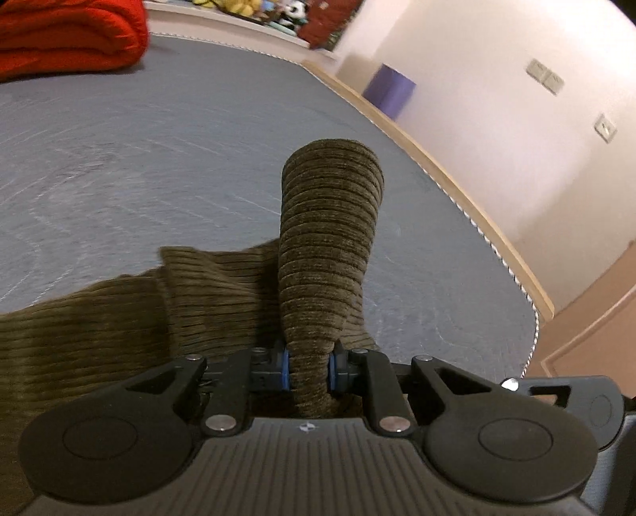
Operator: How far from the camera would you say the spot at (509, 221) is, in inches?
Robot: 40.5 inches
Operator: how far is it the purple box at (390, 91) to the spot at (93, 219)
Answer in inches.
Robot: 53.1 inches
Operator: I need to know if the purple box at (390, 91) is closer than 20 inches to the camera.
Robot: no
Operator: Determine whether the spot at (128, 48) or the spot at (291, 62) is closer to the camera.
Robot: the spot at (128, 48)
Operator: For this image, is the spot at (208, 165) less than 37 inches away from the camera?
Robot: yes
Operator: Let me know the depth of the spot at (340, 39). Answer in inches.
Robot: 46.9 inches
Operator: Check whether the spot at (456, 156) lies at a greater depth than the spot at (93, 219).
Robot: yes
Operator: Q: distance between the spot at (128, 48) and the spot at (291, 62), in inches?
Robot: 38.2 inches
